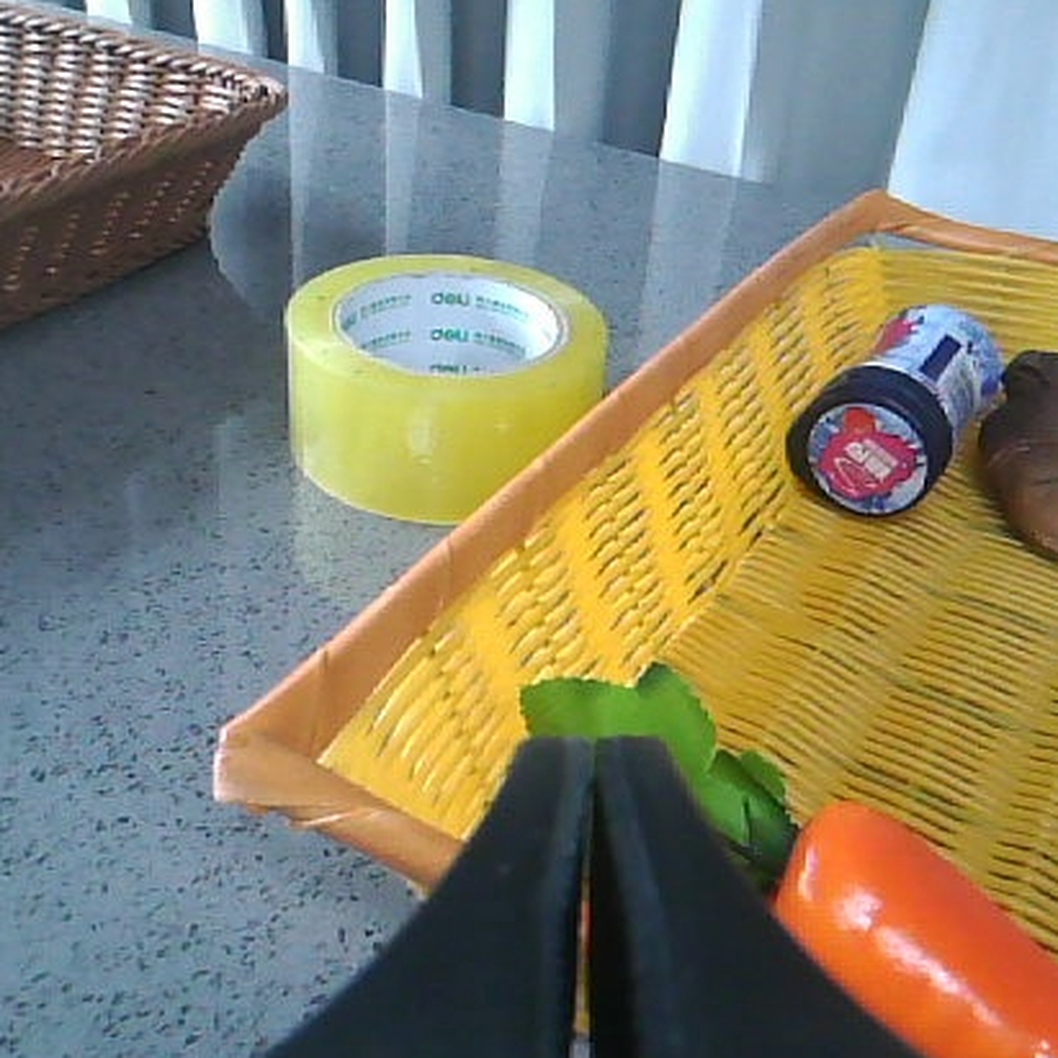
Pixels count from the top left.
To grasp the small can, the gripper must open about 1.7 inches.
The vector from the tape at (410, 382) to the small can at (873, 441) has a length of 5.8 inches.
